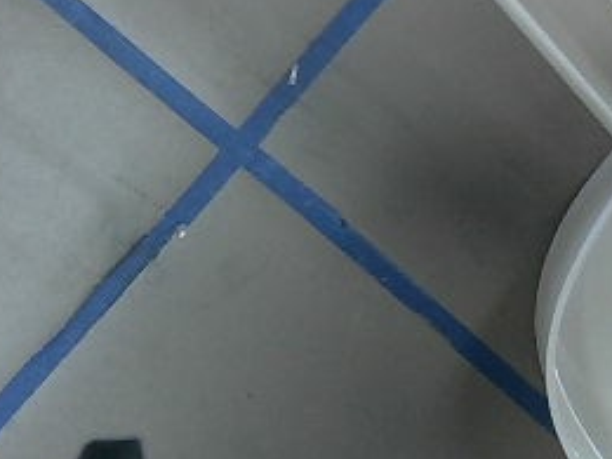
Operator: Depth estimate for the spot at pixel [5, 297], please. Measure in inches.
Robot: ~16.8 in
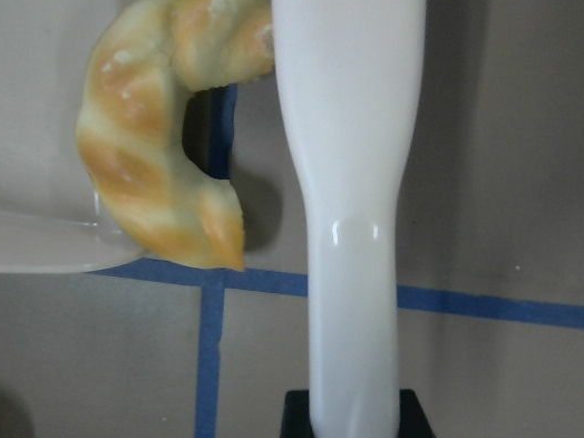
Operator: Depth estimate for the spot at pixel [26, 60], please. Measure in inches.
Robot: ~8.1 in
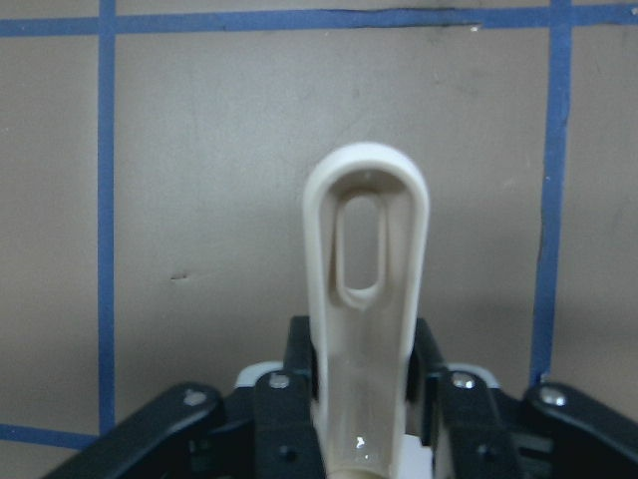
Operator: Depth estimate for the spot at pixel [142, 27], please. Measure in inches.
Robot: ~10.5 in
